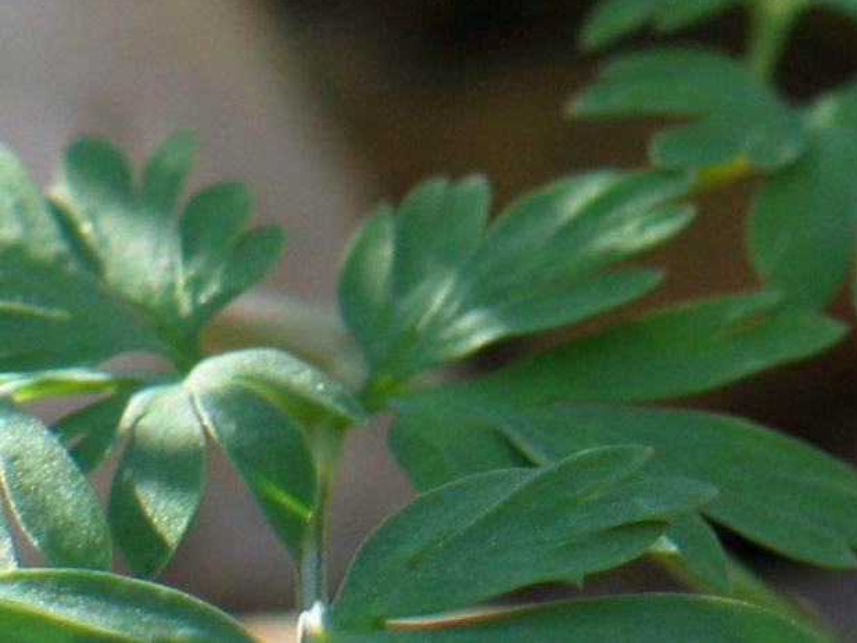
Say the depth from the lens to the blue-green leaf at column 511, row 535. Maybe 11.5 cm.
